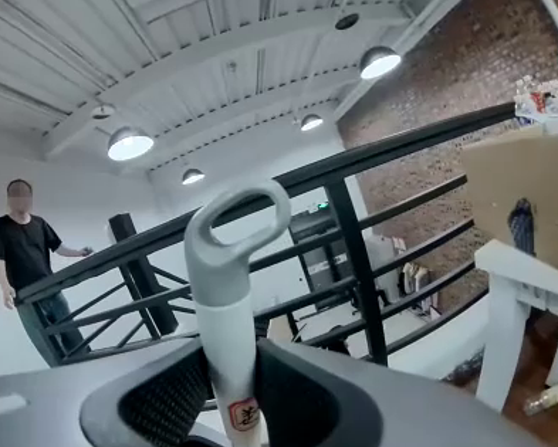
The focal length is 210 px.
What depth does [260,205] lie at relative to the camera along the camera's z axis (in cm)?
64.5

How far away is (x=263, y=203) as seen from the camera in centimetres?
64.6

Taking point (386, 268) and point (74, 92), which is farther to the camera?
point (74, 92)

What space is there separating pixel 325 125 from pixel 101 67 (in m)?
5.67

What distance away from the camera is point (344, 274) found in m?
6.79

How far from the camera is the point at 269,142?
5.88m

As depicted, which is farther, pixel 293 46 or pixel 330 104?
pixel 330 104

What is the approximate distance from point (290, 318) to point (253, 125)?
5239 millimetres

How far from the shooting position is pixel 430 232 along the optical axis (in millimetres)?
4164

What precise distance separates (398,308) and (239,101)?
4.41 metres

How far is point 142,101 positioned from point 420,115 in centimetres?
453.6

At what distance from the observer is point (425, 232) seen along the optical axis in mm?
4342

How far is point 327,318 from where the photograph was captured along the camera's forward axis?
6.17 m

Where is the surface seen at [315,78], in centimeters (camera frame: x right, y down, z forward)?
(87.1, -303.7, 413.4)

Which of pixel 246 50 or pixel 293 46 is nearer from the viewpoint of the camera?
pixel 246 50

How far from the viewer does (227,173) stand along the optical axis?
5766mm

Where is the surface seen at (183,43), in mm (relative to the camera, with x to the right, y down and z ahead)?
(-1007, -2151, 1936)
